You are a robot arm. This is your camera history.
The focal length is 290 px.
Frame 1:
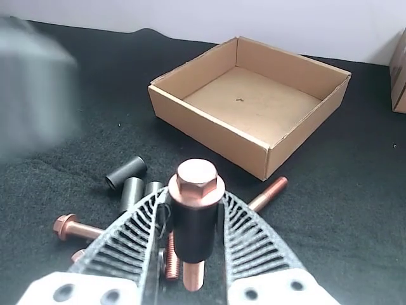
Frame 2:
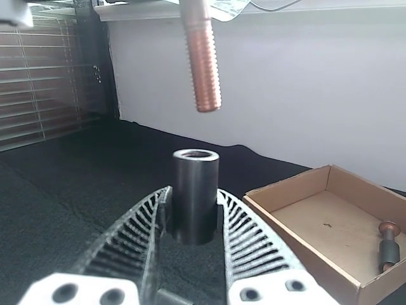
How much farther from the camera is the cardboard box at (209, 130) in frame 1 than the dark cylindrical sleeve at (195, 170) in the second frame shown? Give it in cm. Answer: 15.5
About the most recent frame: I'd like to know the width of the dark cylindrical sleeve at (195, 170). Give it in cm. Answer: 1.9
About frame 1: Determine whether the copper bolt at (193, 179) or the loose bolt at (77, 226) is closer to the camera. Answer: copper bolt
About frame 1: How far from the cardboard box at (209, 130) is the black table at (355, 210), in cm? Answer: 14.2
